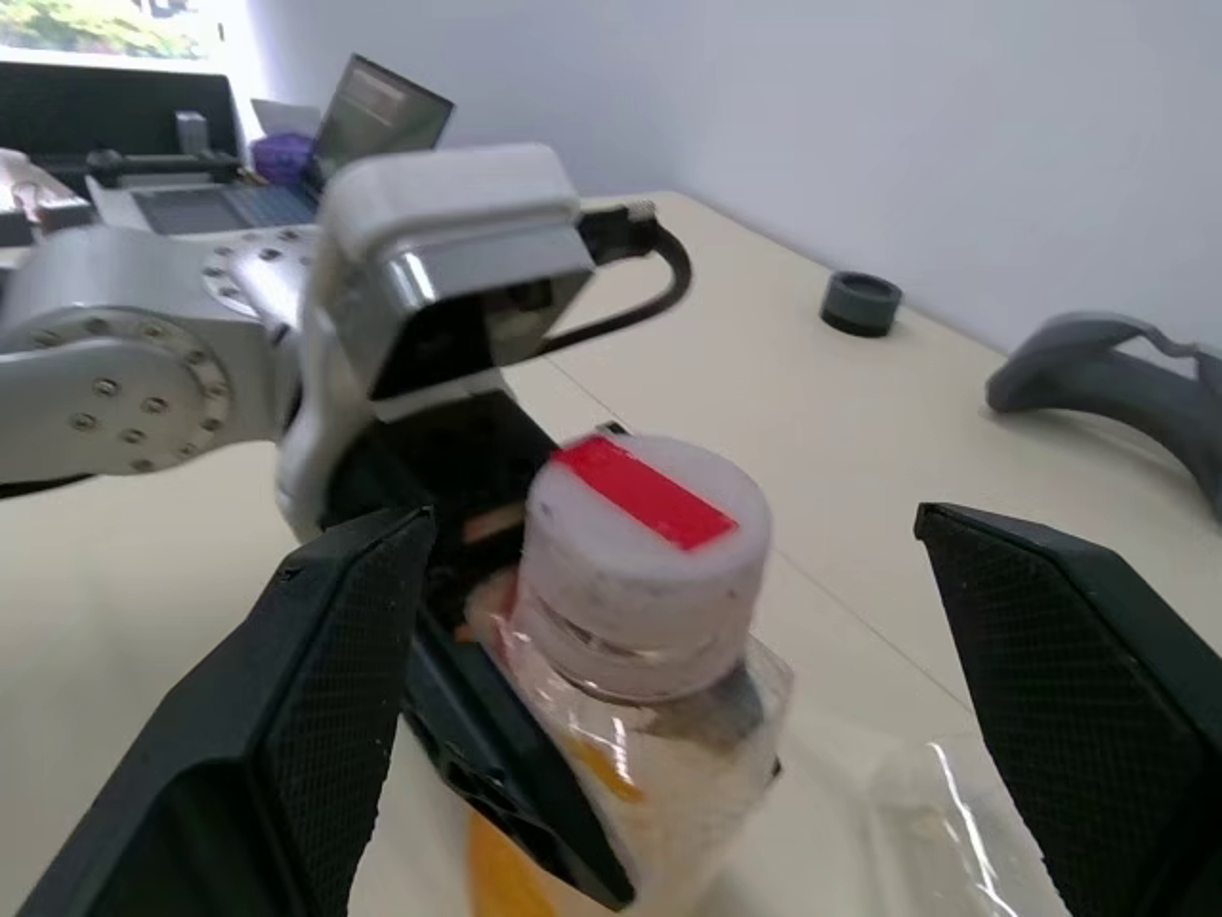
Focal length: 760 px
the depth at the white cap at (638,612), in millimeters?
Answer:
104
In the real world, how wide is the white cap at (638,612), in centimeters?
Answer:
3.5
